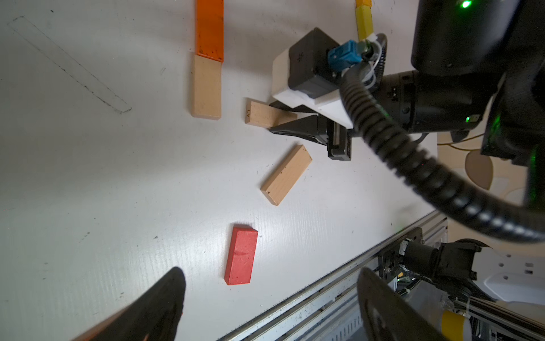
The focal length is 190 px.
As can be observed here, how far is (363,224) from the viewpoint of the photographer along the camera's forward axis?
37.9cm

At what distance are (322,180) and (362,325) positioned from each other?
0.29 metres

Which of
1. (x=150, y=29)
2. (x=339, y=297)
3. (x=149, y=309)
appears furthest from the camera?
(x=339, y=297)

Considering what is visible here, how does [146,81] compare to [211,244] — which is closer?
[146,81]

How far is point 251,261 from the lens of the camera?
0.24m

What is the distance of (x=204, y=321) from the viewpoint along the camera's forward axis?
22.0 cm

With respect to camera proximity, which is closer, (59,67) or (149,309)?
(149,309)

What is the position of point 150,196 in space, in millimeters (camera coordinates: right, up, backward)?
(-121, -25, -191)

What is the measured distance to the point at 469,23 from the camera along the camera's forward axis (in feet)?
0.42

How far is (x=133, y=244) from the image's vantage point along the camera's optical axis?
0.18 m

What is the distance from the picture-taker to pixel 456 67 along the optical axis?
146mm

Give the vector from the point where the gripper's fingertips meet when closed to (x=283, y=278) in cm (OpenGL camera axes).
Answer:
(1.8, -9.8, -18.3)

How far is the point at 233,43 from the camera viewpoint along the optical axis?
234mm

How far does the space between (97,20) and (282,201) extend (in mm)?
262

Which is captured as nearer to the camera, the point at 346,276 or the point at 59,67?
the point at 59,67

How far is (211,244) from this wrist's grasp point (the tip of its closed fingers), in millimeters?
149

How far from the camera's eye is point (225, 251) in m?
0.23

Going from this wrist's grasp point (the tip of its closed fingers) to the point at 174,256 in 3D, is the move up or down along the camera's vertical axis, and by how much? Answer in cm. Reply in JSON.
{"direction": "down", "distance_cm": 3.7}

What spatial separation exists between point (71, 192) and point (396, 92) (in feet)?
1.02

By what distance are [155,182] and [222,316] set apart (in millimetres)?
170

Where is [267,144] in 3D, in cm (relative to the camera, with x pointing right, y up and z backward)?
(-0.4, 3.3, -26.1)

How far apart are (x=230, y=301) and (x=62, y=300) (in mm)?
156

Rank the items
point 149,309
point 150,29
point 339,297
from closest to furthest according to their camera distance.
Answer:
point 149,309 → point 150,29 → point 339,297

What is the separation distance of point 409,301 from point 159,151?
63.2 centimetres

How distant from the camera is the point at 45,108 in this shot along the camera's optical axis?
6.03 inches

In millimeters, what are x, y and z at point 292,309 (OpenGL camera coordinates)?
(33, -199, -290)

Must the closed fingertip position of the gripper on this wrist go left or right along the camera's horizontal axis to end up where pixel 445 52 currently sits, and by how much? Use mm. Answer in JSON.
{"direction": "right", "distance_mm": 131}
